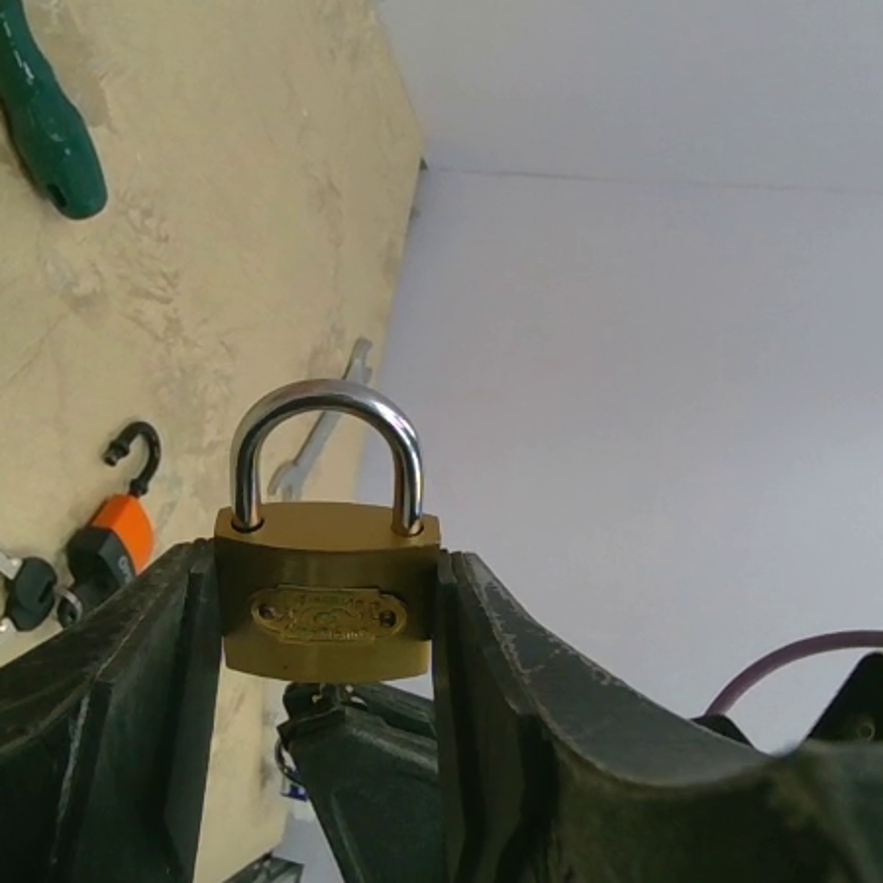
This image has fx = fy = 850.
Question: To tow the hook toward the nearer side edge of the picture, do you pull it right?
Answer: No

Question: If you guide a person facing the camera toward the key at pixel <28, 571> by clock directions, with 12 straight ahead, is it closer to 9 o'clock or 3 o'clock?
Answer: 3 o'clock

